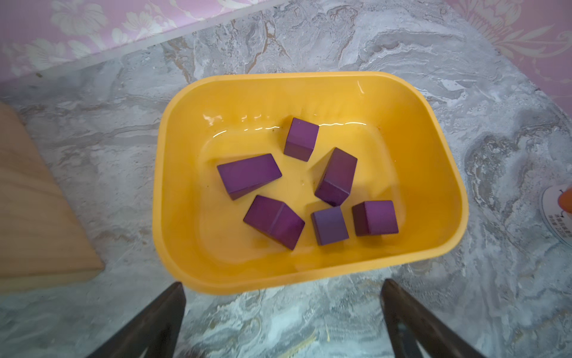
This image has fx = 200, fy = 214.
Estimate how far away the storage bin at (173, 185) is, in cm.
16.3
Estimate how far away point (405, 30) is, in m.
0.332
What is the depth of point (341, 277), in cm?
19.8
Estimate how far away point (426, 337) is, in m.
0.066
